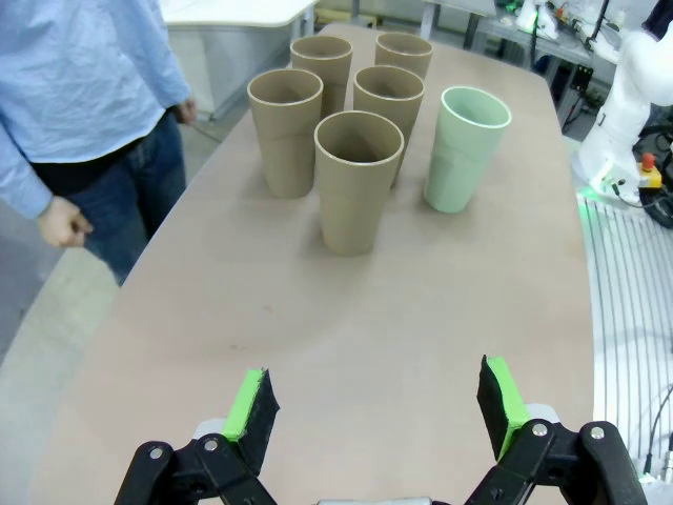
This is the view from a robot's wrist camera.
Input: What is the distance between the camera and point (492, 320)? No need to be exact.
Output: About 43 cm.
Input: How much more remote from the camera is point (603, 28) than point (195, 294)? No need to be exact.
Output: About 123 cm.
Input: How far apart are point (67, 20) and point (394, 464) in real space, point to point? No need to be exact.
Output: About 68 cm.
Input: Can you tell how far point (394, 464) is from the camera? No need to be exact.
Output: About 33 cm.
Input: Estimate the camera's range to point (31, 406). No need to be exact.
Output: About 110 cm.
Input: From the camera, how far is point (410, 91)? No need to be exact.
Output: About 45 cm.
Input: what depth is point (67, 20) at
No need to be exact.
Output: About 35 cm.
